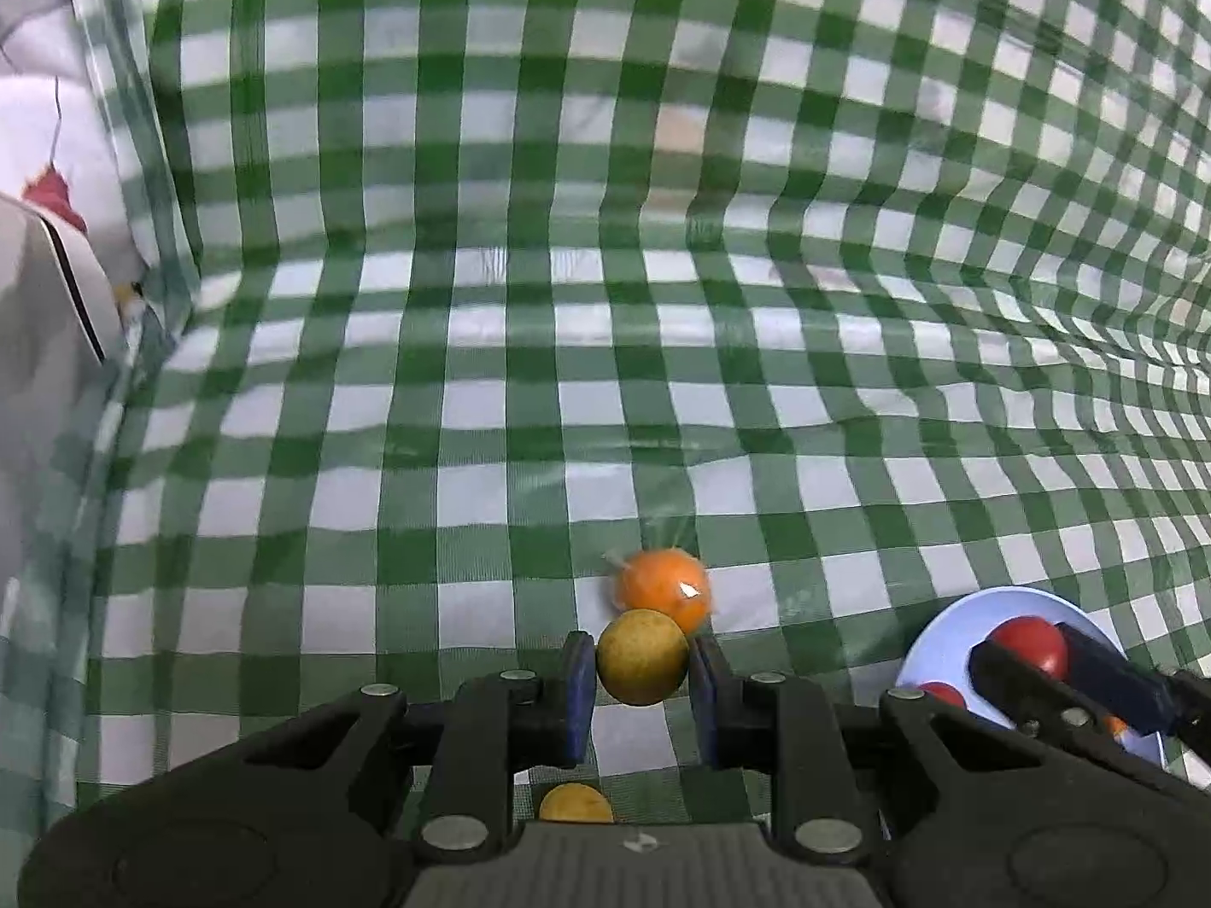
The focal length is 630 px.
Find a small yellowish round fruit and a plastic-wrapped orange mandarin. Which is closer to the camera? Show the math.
Small yellowish round fruit: pixel (641, 650), depth ≈ 14.1 cm
Plastic-wrapped orange mandarin: pixel (669, 581), depth ≈ 25.5 cm
Comparison: 14.1 < 25.5
Closer to the camera: small yellowish round fruit
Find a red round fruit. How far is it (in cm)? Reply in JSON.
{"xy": [1026, 635], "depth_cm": 17.0}
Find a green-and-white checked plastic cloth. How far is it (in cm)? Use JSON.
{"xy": [892, 269], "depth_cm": 45.5}
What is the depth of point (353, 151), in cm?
31.8
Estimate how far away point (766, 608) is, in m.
0.29
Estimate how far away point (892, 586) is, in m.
0.30
